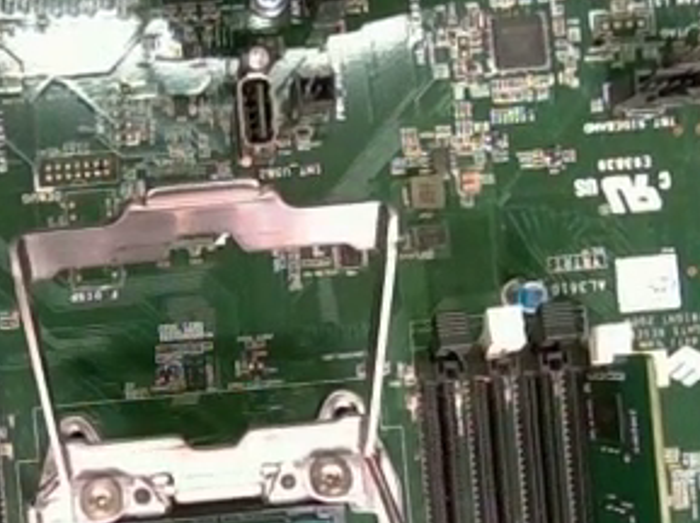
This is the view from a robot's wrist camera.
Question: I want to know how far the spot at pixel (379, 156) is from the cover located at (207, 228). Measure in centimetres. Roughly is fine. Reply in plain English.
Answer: That's roughly 4 cm.

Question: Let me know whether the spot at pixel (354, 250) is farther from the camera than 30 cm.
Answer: No

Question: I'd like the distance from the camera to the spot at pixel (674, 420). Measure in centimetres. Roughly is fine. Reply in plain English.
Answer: I'd estimate 21 cm.

